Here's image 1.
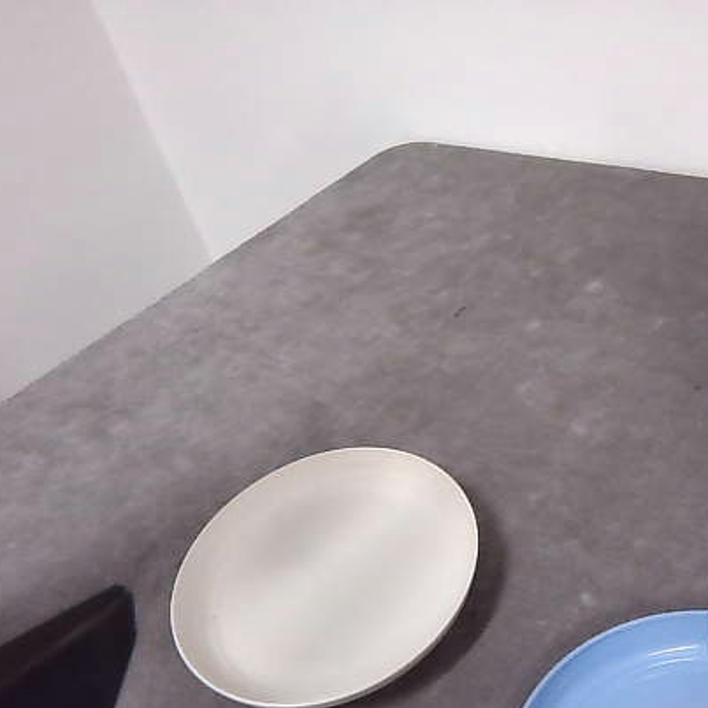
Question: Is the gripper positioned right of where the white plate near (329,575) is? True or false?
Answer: true

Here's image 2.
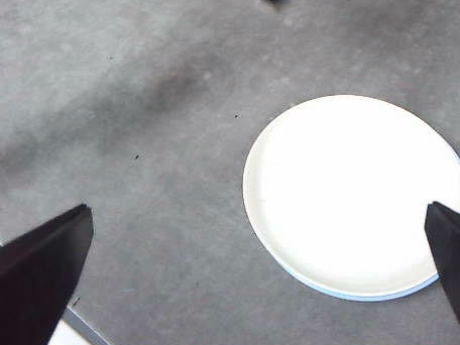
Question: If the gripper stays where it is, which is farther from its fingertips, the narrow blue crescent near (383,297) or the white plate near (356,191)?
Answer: the white plate

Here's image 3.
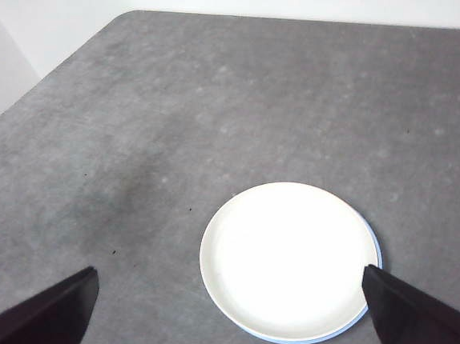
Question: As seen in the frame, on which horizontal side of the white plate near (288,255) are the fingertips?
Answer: left

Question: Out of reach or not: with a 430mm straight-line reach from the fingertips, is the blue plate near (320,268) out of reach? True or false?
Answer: false

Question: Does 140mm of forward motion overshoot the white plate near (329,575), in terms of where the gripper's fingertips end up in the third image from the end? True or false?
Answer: false

